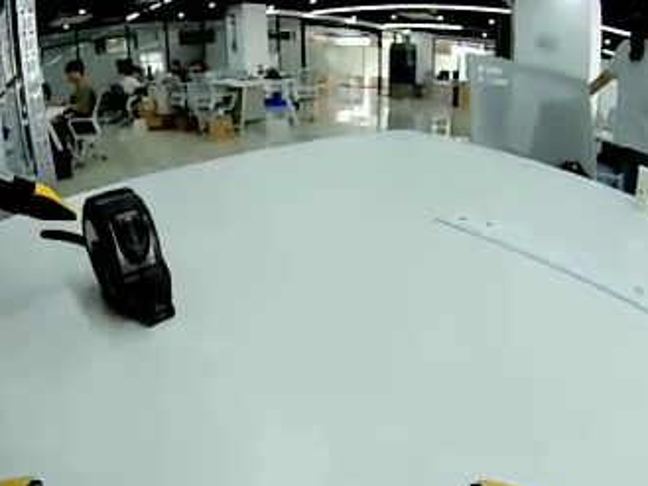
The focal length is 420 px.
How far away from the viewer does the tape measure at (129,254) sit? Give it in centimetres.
About 26.7 centimetres.
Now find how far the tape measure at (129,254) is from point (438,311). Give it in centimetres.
Straight line: 22.8 centimetres.
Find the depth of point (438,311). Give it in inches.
About 11.9 inches from the camera.
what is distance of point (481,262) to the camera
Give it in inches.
About 15.0 inches from the camera.
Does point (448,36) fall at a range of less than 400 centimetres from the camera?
nope
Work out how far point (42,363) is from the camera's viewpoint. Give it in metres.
It's roughly 0.222 metres from the lens.
